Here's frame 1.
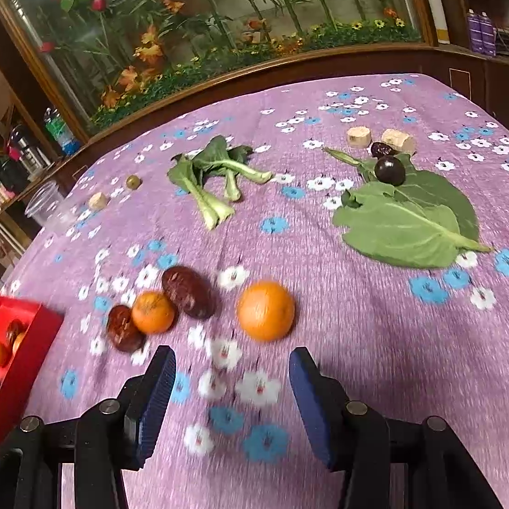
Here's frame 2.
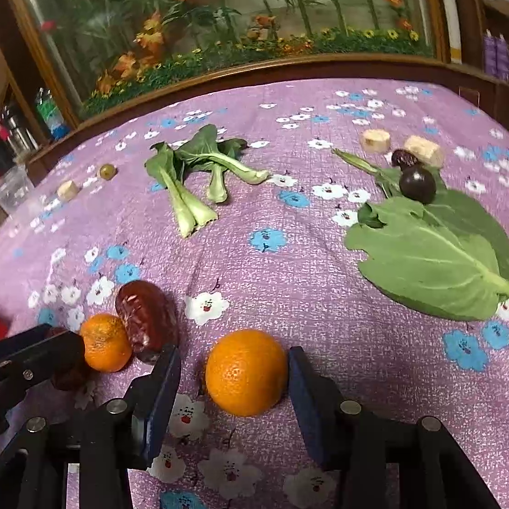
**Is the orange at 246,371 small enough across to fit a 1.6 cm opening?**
Nope

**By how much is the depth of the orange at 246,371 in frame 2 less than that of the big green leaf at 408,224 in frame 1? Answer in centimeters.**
7.2 cm

